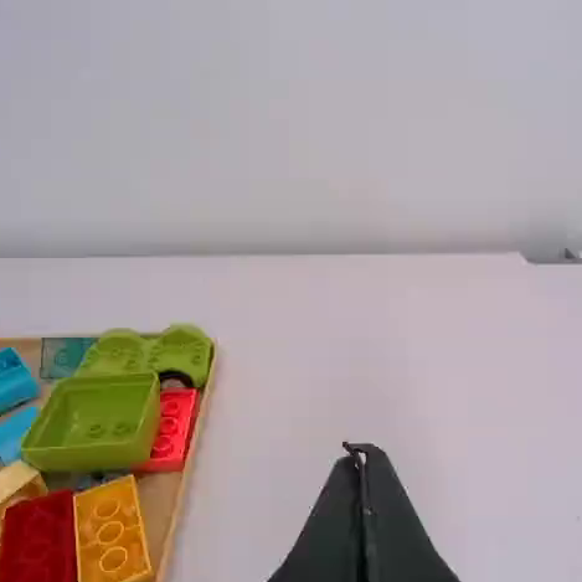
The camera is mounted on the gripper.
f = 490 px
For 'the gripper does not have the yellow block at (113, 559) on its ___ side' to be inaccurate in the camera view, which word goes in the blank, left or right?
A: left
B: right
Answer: A
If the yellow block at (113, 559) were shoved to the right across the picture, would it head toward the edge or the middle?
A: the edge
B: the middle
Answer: B
